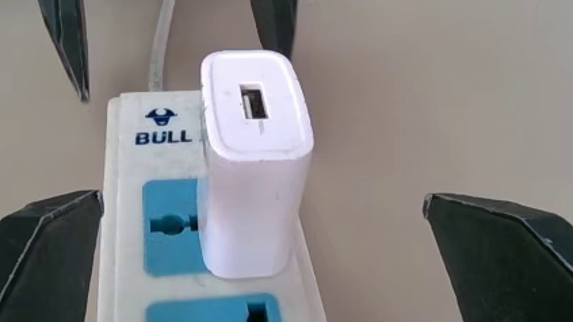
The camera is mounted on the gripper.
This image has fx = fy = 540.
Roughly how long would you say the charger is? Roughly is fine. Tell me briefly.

The span of the charger along its longest direction is 0.06m.

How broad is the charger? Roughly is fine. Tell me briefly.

The estimated width of the charger is 0.02m.

